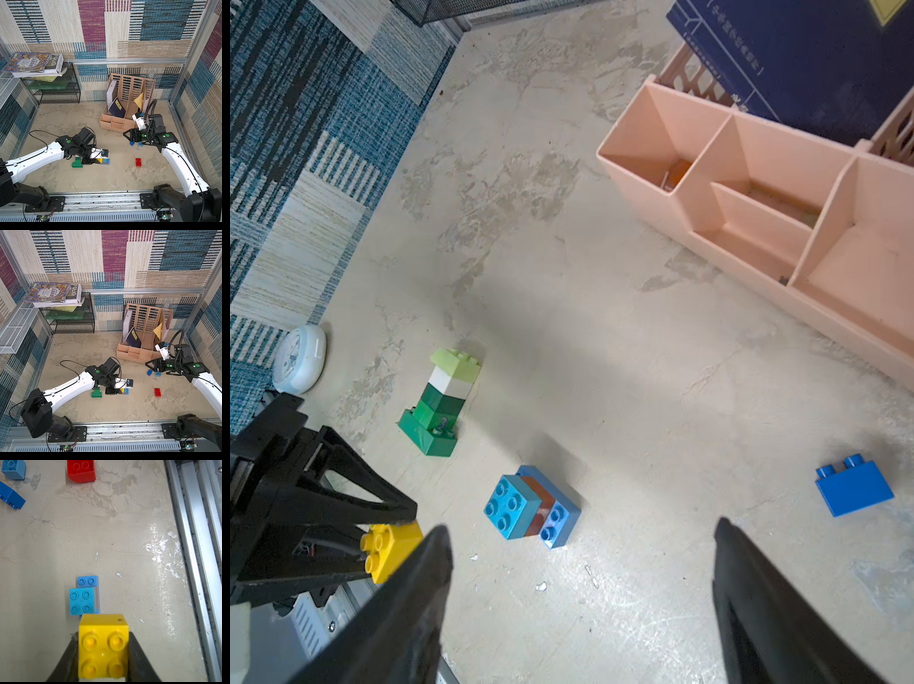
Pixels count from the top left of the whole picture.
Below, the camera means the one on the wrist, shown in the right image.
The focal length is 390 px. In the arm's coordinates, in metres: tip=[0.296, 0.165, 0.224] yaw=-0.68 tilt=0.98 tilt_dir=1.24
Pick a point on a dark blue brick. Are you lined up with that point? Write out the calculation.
Dark blue brick: pixel (854, 486)
Going straight down, the gripper lands at: (725, 539)
Gap right in the image ≈ 0.079 m
Gap up in the image ≈ 0.026 m
Image right, in the arm's axes = (cos(yaw), sin(yaw)) = (cos(-0.68), sin(-0.68)) = (0.778, -0.629)
Image up, in the arm's axes = (-sin(yaw), cos(yaw)) = (0.629, 0.778)
Move = gap right · image right + gap up · image up = 0.079 · (0.778, -0.629) + 0.026 · (0.629, 0.778) = (0.078, -0.029) m
Goal = tip + move = (0.296, 0.165) + (0.078, -0.029) = (0.374, 0.136) m
Distance to move = √(0.078² + (-0.029)²) = 0.083 m
Lined up (within 0.02 m)? 0.083 ≥ 0.02, so no
